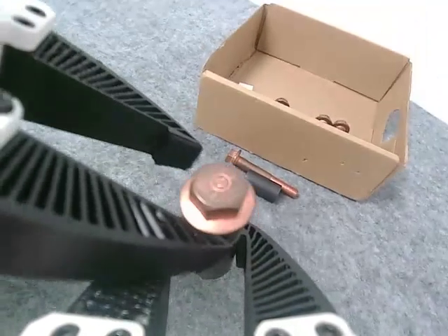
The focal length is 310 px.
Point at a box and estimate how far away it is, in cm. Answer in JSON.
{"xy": [291, 56], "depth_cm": 43.0}
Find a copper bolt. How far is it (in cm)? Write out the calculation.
Position in the image: (234, 157)
Edge pixels: (229, 153), (298, 192)
Size in the image = √((298 − 229)² + (192 − 153)²) = 79 px
Actual size ≈ 7.6 cm
Distance from the camera = focal length × actual size ÷ size in the image = 310 × 7.6 ÷ 79 = 29.8 cm
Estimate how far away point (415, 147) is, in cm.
38.7
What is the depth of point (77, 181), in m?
0.077
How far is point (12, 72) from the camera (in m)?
0.090
